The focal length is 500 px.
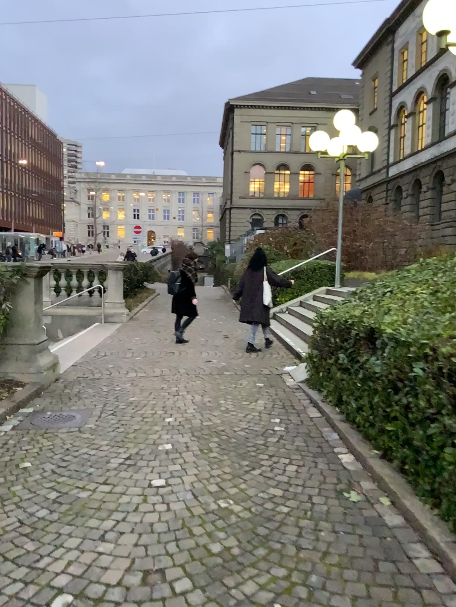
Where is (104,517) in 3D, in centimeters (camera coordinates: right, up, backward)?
(-69, -125, -284)

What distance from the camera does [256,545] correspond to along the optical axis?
257 cm

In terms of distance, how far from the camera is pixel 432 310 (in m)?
3.57

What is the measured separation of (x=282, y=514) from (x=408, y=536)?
26.6 inches

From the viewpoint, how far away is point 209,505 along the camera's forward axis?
2982mm

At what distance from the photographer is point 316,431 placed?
13.9 ft

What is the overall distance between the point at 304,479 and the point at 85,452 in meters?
1.63

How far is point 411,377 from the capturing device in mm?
3186

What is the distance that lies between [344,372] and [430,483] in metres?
1.75

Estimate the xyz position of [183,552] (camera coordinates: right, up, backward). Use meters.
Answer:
(-0.22, -1.28, -2.51)

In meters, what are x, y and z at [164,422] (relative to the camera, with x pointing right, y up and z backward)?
(-0.56, -1.11, -4.43)

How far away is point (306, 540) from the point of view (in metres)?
2.61

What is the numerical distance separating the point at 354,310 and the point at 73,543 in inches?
124

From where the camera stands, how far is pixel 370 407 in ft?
12.4

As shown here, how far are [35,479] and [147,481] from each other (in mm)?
763

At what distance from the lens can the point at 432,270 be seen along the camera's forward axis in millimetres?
4828

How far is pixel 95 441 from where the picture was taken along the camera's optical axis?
400 centimetres
